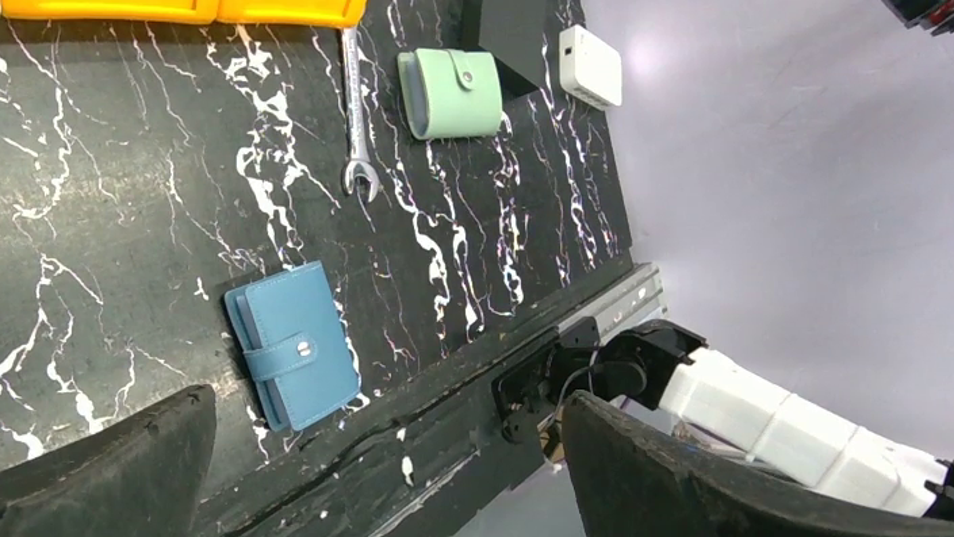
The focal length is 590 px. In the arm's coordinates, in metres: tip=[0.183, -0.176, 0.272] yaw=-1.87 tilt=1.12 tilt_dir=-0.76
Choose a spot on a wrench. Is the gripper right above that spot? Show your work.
Wrench: at (360, 169)
Where the gripper would land: (88, 377)
Error right in the picture ≈ 0.197 m
Error up in the picture ≈ 0.166 m
Picture right, in the arm's axes = (cos(yaw), sin(yaw)) = (cos(-1.87), sin(-1.87)) = (-0.295, -0.956)
Picture up, in the arm's axes = (-sin(yaw), cos(yaw)) = (0.956, -0.295)
Move = error right · picture right + error up · picture up = 0.197 · (-0.295, -0.956) + 0.166 · (0.956, -0.295) = (0.101, -0.237) m
New position = tip + move = (0.183, -0.176) + (0.101, -0.237) = (0.284, -0.413) m
Distance to move = √(0.101² + (-0.237)²) = 0.258 m
Lined up (within 0.02 m)? 0.258 ≥ 0.02, so no
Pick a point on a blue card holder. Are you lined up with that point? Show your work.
Blue card holder: at (280, 310)
Where the gripper would land: (88, 377)
Error right in the picture ≈ 0.112 m
Error up in the picture ≈ 0.045 m
Picture right, in the arm's axes = (cos(yaw), sin(yaw)) = (cos(-1.87), sin(-1.87)) = (-0.295, -0.956)
Picture up, in the arm's axes = (-sin(yaw), cos(yaw)) = (0.956, -0.295)
Move = error right · picture right + error up · picture up = 0.112 · (-0.295, -0.956) + 0.045 · (0.956, -0.295) = (0.010, -0.120) m
New position = tip + move = (0.183, -0.176) + (0.010, -0.120) = (0.193, -0.296) m
Distance to move = √(0.010² + (-0.120)²) = 0.120 m
Lined up (within 0.02 m)? 0.120 ≥ 0.02, so no
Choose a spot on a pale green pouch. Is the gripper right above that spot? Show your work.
Pale green pouch: at (451, 87)
Where the gripper would land: (88, 377)
Error right in the picture ≈ 0.274 m
Error up in the picture ≈ 0.251 m
Picture right, in the arm's axes = (cos(yaw), sin(yaw)) = (cos(-1.87), sin(-1.87)) = (-0.295, -0.956)
Picture up, in the arm's axes = (-sin(yaw), cos(yaw)) = (0.956, -0.295)
Move = error right · picture right + error up · picture up = 0.274 · (-0.295, -0.956) + 0.251 · (0.956, -0.295) = (0.159, -0.336) m
New position = tip + move = (0.183, -0.176) + (0.159, -0.336) = (0.342, -0.512) m
Distance to move = √(0.159² + (-0.336)²) = 0.372 m
Lined up (within 0.02 m)? 0.372 ≥ 0.02, so no
